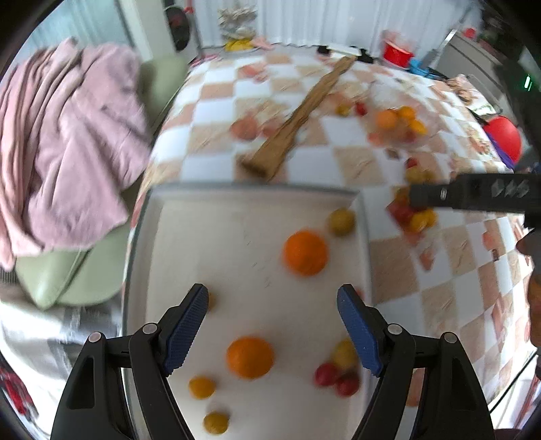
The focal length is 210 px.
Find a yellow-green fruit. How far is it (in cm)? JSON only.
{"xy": [340, 222], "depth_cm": 18.7}
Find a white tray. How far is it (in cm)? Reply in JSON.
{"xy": [220, 237], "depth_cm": 19.5}
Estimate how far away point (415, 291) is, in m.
0.181
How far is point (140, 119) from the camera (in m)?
0.370
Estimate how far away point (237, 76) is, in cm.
32.3
